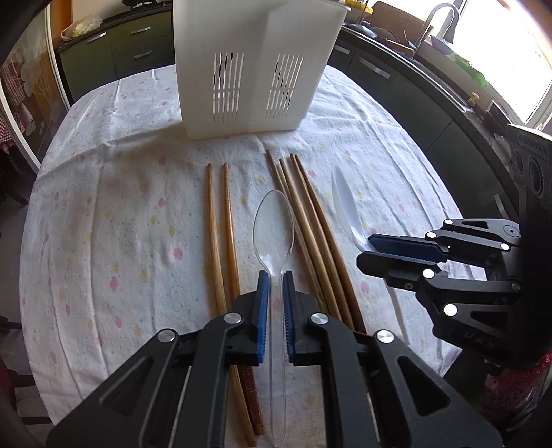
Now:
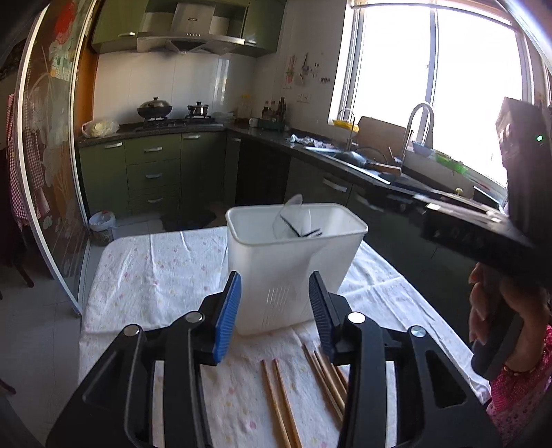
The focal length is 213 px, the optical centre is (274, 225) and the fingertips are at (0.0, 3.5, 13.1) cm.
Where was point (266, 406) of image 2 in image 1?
[201, 227]
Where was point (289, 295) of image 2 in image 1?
[245, 72]
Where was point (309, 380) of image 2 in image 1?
[267, 196]
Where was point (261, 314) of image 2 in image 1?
[211, 103]
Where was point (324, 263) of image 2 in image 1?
[287, 37]
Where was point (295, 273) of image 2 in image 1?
[250, 35]
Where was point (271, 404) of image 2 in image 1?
[208, 224]
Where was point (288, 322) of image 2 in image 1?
[250, 126]
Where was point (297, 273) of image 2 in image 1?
[252, 36]
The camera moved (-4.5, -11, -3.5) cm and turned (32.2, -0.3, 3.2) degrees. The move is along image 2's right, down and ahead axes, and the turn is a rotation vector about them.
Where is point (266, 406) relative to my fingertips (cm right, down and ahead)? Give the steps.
Same point in image 1: (201, 227)
Lens distortion: large, but it mostly cancels out here
Corrected for the turn = (201, 227) rotated by (-32.2, 0.3, -3.2) degrees = (192, 367)
Shift in x = 192 - 266 = -74 px
Pixels from centre = 192 - 274 = -82 px
Depth = (focal length · move right - pixels from centre · move ahead) / shift = (213 · (-4.5) - (-82) · (-3.5)) / (-74) = (-958.5 - 287) / (-74) = -1245.5 / (-74) = 16.8 cm
Right of the camera ≈ -0.8 cm
Down from the camera ≈ 19.6 cm
From the fingertips = (right, down, depth) - fingertips = (-0.8, 19.6, 16.8) - (0.0, 3.5, 13.1) = (-0.8, 16.1, 3.7) cm
Between the fingers? no
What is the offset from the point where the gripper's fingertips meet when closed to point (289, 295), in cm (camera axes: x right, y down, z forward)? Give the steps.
Same point in image 1: (245, 72)
Lens distortion: too large to triangulate
Depth by eye ≈ 22.4 cm
Right of the camera ≈ 1.7 cm
Down from the camera ≈ 7.6 cm
From the fingertips = (right, down, depth) - fingertips = (1.7, 7.6, 22.4) - (0.0, 3.5, 13.1) = (1.7, 4.1, 9.3) cm
Between the fingers? no
